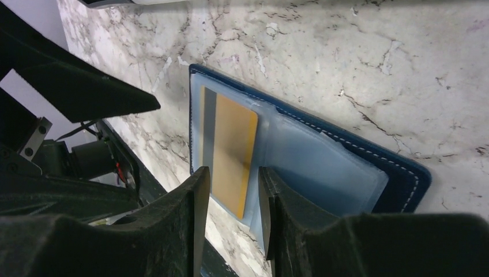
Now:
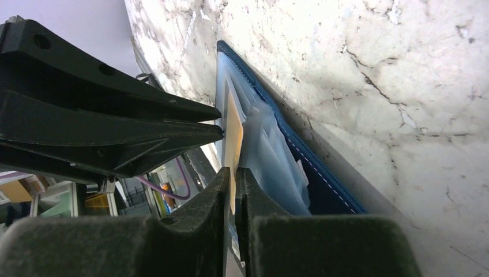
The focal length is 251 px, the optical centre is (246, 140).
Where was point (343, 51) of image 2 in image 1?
[340, 95]
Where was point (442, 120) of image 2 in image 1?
[432, 146]
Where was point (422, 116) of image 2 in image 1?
[415, 144]
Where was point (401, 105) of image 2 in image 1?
[396, 136]
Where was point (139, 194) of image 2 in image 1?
hidden
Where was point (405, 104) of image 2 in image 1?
[399, 134]
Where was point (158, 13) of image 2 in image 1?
[119, 58]
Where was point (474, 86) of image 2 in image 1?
[454, 119]
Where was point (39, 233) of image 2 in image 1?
on the gripper
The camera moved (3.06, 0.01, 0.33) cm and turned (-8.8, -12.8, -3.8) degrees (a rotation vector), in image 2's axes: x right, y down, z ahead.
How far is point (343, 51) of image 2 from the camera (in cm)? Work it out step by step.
In image 1: (340, 95)
Lens distortion: small
Without the rotation = (340, 95) rotated by (8.8, 12.8, 3.8) degrees = (422, 55)
Disparity in x = 422 − 343 = 79 px
Pixels from centre = 422 − 246 = 176 px
Depth = (focal length × move right − pixels from centre × move ahead) ÷ disparity = (251 × 3.06 − 176 × 0.33) ÷ 79 = (768.06 − 58.08) ÷ 79 = 709.98 ÷ 79 = 9.0 cm
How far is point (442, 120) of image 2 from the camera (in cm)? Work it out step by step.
In image 1: (432, 146)
Lens distortion: small
Without the rotation = (432, 146) rotated by (8.8, 12.8, 3.8) degrees = (540, 121)
Disparity in x = 540 − 442 = 98 px
Pixels from centre = 540 − 246 = 294 px
Depth = (focal length × move right − pixels from centre × move ahead) ÷ disparity = (251 × 3.06 − 294 × 0.33) ÷ 98 = (768.06 − 97.02) ÷ 98 = 671.04 ÷ 98 = 6.8 cm
